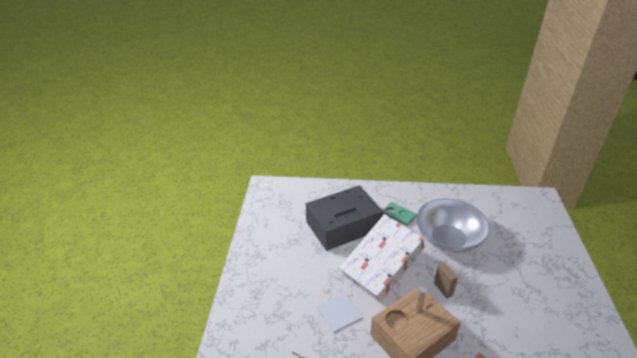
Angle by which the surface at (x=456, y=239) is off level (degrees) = 0
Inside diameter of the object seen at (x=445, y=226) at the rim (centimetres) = 16.5
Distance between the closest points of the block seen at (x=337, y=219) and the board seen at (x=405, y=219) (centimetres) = 3.3
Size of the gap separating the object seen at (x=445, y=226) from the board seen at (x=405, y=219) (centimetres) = 3.1
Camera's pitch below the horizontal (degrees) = 38
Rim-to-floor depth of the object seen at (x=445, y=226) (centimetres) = 5.0
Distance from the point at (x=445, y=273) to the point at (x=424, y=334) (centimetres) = 16.0
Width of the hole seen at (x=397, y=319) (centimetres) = 4.6
